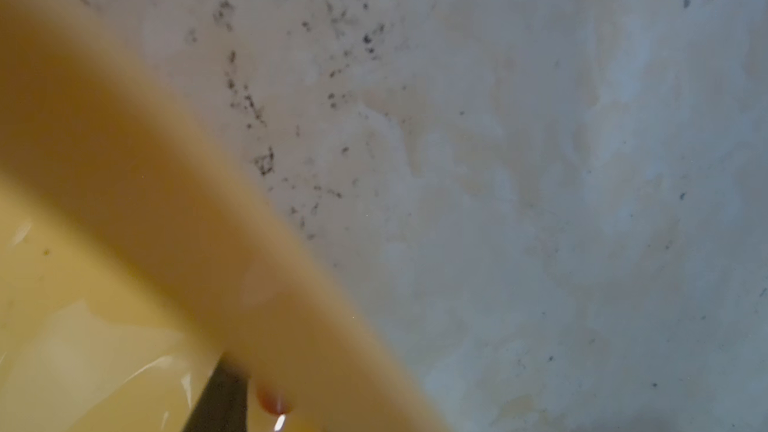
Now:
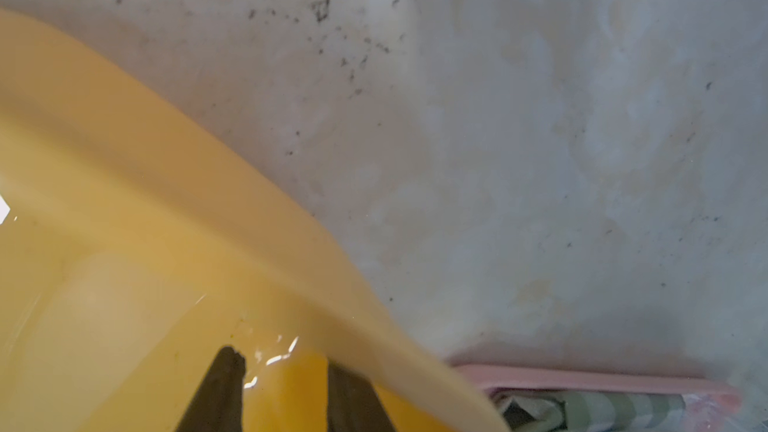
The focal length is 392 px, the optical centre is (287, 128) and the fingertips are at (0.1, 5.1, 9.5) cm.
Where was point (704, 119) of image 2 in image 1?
[681, 227]
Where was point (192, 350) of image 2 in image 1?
out of view
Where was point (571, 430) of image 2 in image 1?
out of view
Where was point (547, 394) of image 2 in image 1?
out of view
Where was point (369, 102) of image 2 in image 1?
[323, 246]
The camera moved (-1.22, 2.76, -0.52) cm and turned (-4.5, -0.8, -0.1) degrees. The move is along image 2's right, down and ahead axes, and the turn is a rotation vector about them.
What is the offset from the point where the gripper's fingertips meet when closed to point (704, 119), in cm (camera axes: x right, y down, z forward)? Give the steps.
In image 1: (681, 227)
Lens distortion: small, but non-square pixels can throw off triangulation
Depth by eye ~ 15.9 cm
Right of the camera = (x - centre x) * depth / focal length = (704 - 287) * 15.9 / 392 = 16.9 cm
Down from the camera = (y - centre y) * depth / focal length = (119 - 128) * 15.9 / 392 = -0.4 cm
Offset = (right, down, depth) - fingertips = (16.9, -0.4, 15.9) - (0.1, 5.1, 9.5) = (16.8, -5.5, 6.4) cm
Would closing now pinch that exact spot? no
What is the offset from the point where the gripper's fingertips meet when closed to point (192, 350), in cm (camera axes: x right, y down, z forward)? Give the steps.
In image 1: out of view, so can't triangulate
Depth by eye ~ 12.3 cm
Right of the camera ~ -3.0 cm
Down from the camera ~ 6.4 cm
Offset = (right, down, depth) - fingertips = (-3.0, 6.4, 12.3) - (0.1, 5.1, 9.5) = (-3.1, 1.3, 2.8) cm
Would closing now pinch that exact spot? no
